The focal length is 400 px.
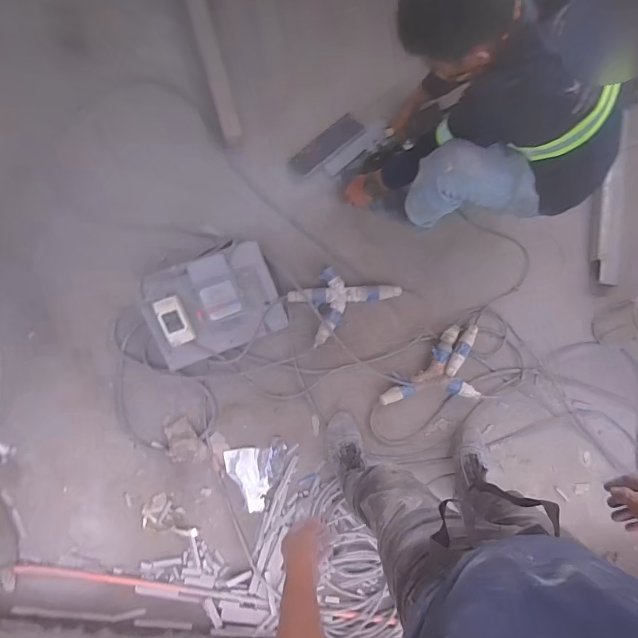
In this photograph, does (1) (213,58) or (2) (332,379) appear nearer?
(2) (332,379)

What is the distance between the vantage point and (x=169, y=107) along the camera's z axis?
1507 millimetres

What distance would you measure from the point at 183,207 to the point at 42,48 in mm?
666

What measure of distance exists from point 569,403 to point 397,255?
0.882m

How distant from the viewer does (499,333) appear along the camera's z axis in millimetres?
1417

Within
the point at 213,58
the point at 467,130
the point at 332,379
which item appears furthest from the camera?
the point at 213,58

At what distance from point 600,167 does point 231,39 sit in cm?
129.4

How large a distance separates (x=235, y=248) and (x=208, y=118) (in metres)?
0.493

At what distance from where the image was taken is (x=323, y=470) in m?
1.340

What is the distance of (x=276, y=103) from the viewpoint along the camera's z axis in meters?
1.495

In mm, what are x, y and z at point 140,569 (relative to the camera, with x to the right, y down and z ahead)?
(-605, 867, 1349)

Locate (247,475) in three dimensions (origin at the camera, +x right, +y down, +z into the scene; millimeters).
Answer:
(-236, 538, 1326)

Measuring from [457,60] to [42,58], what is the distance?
1390 millimetres

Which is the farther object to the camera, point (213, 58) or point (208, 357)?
point (213, 58)

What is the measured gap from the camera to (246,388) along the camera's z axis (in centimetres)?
140.0

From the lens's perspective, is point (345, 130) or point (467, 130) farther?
point (345, 130)

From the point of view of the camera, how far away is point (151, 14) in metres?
1.577

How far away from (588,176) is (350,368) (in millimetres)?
907

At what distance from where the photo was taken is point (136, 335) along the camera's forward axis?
56.50 inches

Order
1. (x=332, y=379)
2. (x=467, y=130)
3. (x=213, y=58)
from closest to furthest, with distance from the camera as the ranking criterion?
(x=467, y=130) < (x=332, y=379) < (x=213, y=58)

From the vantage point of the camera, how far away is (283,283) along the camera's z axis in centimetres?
142.8

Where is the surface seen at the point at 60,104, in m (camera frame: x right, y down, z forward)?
(-0.837, -0.690, 1.482)

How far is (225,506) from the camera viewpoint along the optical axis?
136.2 centimetres
